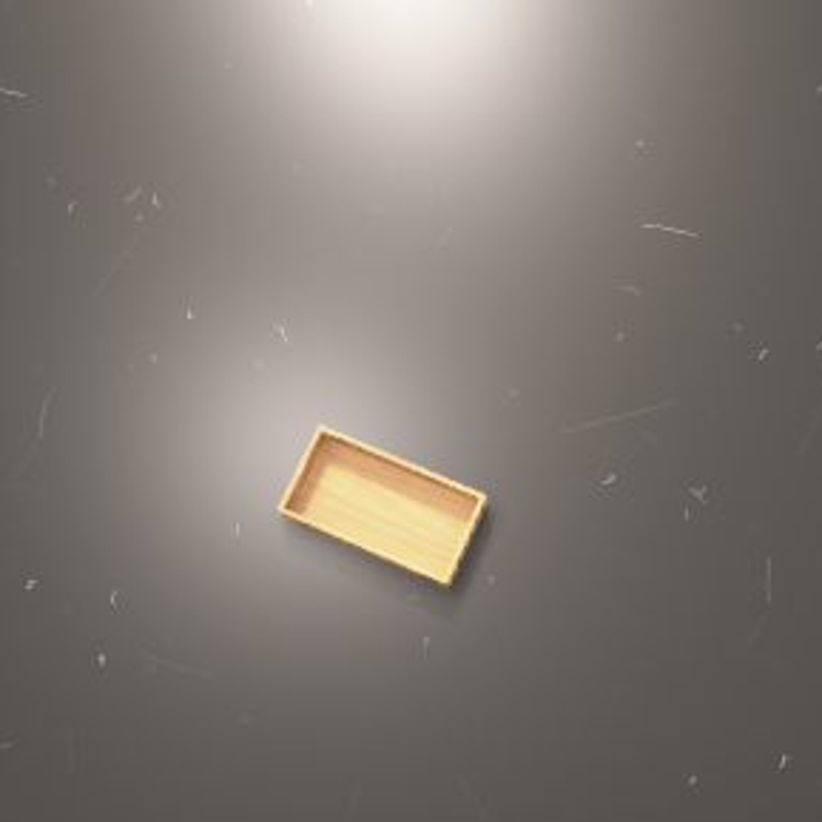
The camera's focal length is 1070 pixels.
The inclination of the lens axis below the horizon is 72°.
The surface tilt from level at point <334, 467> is 1°.
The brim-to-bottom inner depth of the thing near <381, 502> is 10 mm.
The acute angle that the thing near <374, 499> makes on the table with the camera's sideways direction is 25°.
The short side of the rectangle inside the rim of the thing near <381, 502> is 31 mm.
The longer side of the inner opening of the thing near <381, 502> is 62 mm.
